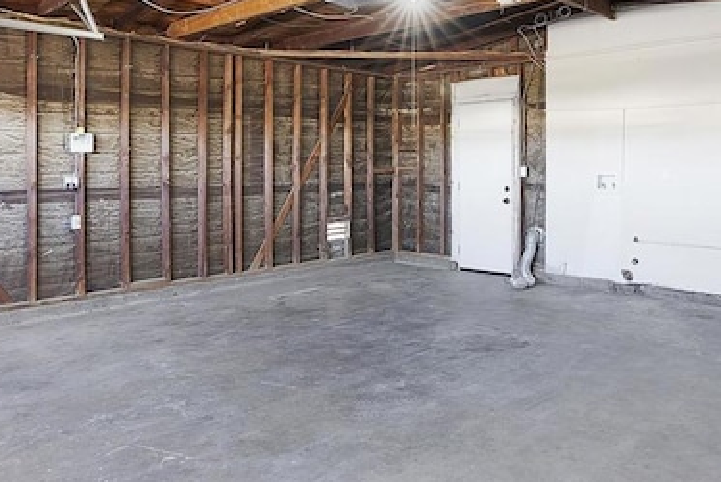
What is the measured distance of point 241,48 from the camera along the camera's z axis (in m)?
6.69

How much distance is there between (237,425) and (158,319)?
2535 millimetres

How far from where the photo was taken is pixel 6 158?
17.7 ft

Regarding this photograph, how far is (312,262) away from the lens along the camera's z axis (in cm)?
775

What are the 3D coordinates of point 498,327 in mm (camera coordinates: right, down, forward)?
(1120, 692, 4990)

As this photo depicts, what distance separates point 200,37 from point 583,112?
3954 mm

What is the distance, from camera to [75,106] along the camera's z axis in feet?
18.8

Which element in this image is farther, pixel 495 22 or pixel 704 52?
pixel 495 22

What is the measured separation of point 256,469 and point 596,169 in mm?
4881

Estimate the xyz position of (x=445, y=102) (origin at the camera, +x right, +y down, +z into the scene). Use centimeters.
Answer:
(109, -177, 793)

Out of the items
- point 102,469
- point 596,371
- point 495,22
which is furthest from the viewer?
point 495,22

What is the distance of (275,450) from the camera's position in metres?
2.89

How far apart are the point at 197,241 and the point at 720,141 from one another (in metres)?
5.15

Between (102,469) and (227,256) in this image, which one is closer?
(102,469)

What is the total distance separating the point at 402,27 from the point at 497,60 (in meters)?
1.44

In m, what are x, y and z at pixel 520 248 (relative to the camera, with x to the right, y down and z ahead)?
(1.85, 0.09, 7.14)

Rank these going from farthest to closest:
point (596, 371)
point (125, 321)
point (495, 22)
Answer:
point (495, 22) → point (125, 321) → point (596, 371)

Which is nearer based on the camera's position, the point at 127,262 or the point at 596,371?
the point at 596,371

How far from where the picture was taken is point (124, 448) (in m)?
2.96

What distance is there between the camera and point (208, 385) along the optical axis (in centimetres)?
379

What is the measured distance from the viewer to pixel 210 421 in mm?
3245

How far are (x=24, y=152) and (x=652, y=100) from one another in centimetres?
567

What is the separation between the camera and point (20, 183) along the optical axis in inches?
216
